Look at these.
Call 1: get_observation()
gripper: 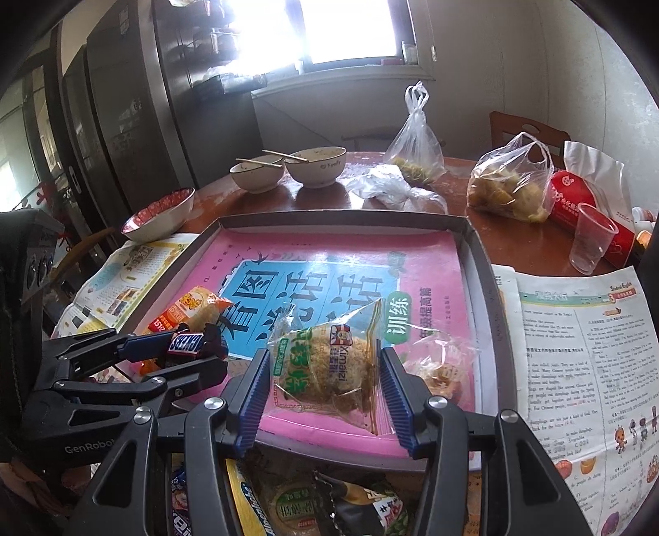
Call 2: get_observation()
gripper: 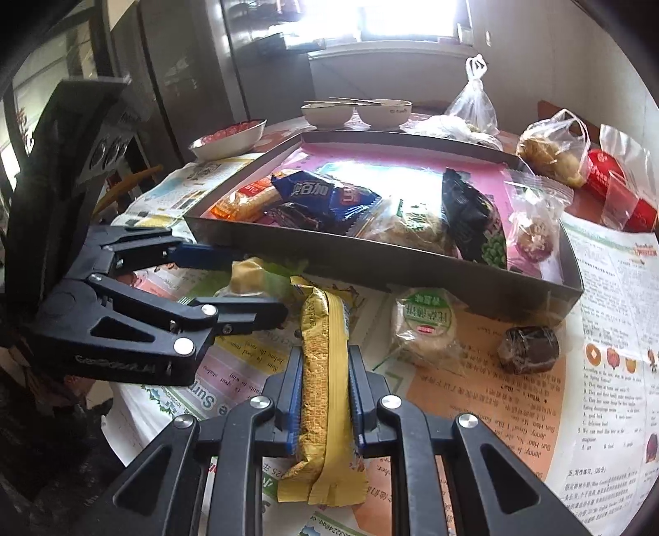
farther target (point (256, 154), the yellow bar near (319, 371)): point (256, 154)
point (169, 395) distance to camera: 12.3 cm
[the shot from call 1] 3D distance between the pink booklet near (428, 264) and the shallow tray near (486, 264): 5.7 cm
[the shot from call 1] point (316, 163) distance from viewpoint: 37.4 cm
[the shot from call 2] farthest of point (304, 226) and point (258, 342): point (304, 226)
